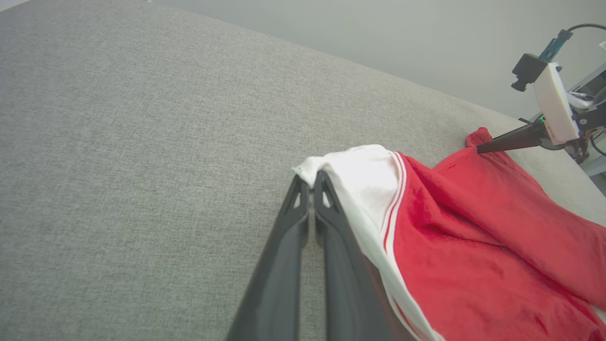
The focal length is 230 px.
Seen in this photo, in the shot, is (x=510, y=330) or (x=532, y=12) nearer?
(x=510, y=330)

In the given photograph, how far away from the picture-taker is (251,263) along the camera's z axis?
149 mm

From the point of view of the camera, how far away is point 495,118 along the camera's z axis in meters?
0.440

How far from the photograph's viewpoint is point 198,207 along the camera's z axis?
157 mm

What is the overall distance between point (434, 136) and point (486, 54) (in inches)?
17.24

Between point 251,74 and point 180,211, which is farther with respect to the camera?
point 251,74

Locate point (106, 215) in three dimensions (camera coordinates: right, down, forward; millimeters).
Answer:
(-119, 32, 137)

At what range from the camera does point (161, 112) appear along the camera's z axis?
19.1cm

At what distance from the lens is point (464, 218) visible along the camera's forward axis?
22.4 centimetres

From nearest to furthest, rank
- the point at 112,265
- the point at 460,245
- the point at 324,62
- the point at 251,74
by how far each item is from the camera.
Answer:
1. the point at 112,265
2. the point at 460,245
3. the point at 251,74
4. the point at 324,62

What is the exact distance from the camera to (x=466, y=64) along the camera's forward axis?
0.573m

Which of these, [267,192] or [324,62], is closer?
[267,192]

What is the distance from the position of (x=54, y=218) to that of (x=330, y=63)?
0.344 metres

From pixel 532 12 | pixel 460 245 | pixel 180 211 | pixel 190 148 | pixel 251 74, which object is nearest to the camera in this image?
pixel 180 211

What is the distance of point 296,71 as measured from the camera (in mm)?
295

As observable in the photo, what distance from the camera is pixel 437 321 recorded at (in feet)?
0.515

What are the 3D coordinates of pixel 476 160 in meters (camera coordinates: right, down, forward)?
(0.232, -0.003, 0.300)

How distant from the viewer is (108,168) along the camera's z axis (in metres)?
0.152

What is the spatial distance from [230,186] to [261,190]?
23mm

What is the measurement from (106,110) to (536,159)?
1.946 feet

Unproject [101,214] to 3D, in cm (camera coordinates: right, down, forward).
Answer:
(-12.2, 3.2, 13.6)

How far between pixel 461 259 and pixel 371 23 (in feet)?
1.680

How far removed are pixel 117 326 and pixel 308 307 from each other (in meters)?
0.105
